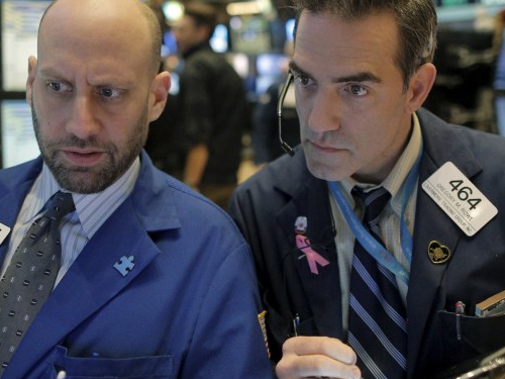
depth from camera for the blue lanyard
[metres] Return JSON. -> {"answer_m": 1.33}
